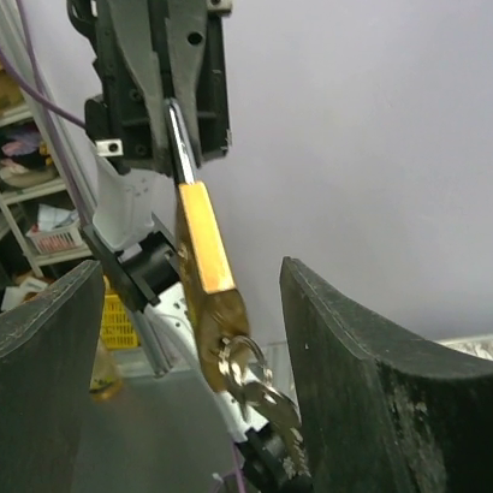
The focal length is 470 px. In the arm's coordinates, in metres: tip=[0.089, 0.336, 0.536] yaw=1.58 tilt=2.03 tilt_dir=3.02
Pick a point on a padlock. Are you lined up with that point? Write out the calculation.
Padlock: pixel (205, 241)
Where the gripper would land, going straight down: (191, 269)
Error right in the image ~ 0.006 m
Error up in the image ~ 0.003 m
Image right, in the arm's axes = (cos(yaw), sin(yaw)) = (cos(1.58), sin(1.58)) = (-0.009, 1.000)
Image up, in the arm's axes = (-sin(yaw), cos(yaw)) = (-1.000, -0.009)
Move = error right * image right + error up * image up = 0.006 * (-0.009, 1.000) + 0.003 * (-1.000, -0.009) = (-0.003, 0.006) m
Target = tip + move = (0.089, 0.336) + (-0.003, 0.006) = (0.086, 0.342) m
Length of the move = sqrt((-0.003)**2 + 0.006**2) = 0.007 m
Lined up (within 0.02 m)? 0.007 < 0.02, so yes
